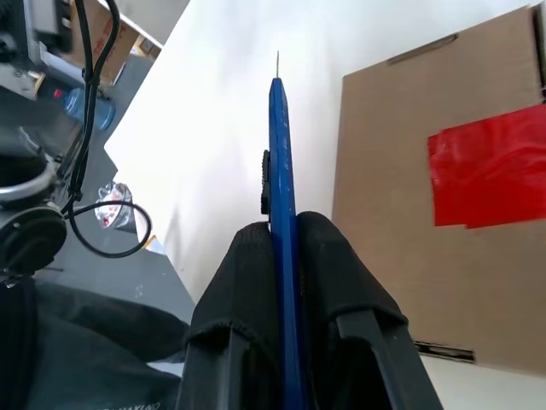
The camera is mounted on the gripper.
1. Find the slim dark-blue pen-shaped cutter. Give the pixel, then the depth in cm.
x=281, y=184, 8.5 cm
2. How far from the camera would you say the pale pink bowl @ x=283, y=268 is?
I can't tell, because I don't see any pale pink bowl.
